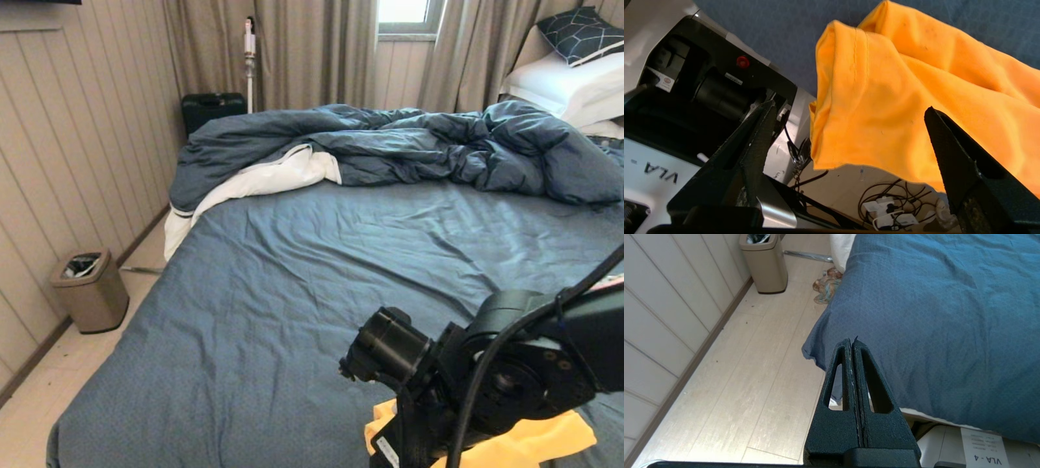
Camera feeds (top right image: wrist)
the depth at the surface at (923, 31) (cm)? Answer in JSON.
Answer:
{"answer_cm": 13.8}
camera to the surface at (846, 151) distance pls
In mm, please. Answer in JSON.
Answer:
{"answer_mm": 185}
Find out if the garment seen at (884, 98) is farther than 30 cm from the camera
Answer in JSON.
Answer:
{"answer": false}
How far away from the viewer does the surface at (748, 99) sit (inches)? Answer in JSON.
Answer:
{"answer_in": 22.7}
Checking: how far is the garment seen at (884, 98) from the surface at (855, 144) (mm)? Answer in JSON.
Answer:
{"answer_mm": 53}
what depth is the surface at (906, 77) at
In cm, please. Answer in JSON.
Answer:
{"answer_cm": 13.3}
